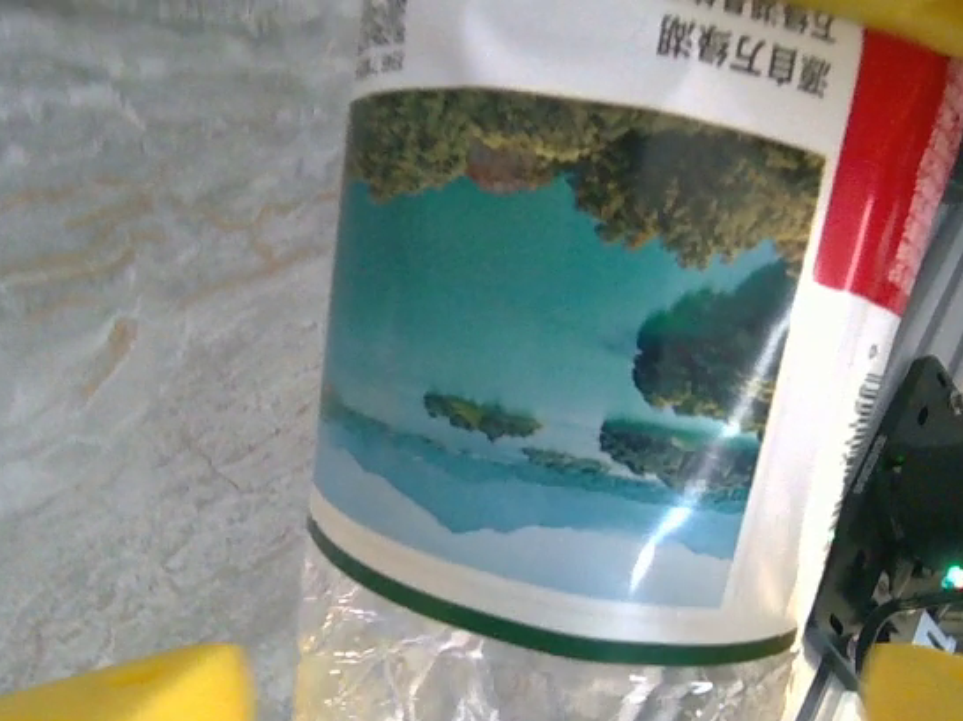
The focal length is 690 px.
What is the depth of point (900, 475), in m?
0.343
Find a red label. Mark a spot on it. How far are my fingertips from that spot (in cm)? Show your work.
Where the fingertips would meet: at (554, 684), depth ≈ 9.3 cm
Red label: at (914, 96), depth ≈ 6.2 cm
Ahead = object depth - fingertip depth = 6.2 - 9.3 = -3.1 cm
Right of the fingertips ≈ 3.2 cm
Down from the fingertips ≈ -6.5 cm
Distance = sqrt(ahead^2 + right^2 + down^2) = sqrt((-3.1)^2 + 3.2^2 + (-6.5)^2) = 7.9 cm
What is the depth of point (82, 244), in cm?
18.1
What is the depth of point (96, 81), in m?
0.190
